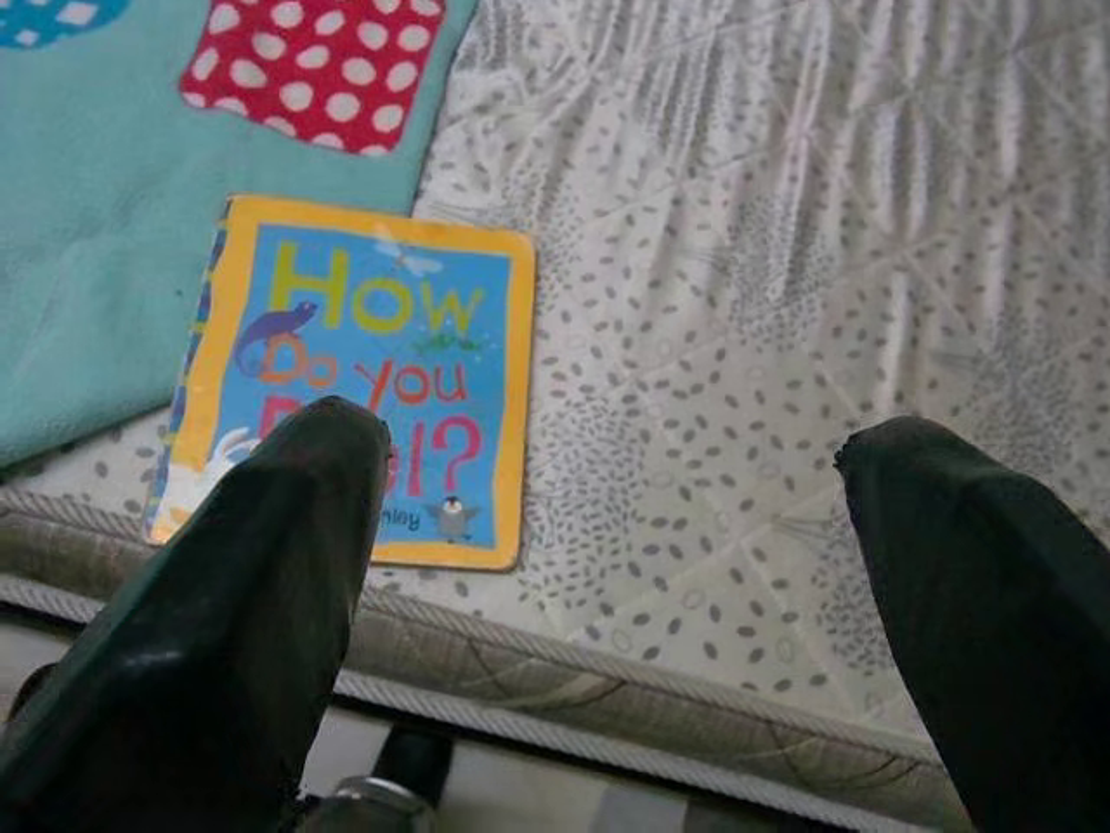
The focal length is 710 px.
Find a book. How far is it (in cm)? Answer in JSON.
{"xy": [356, 373], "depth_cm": 36.3}
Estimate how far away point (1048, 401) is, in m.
0.416
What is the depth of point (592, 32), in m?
0.473
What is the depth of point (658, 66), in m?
0.469
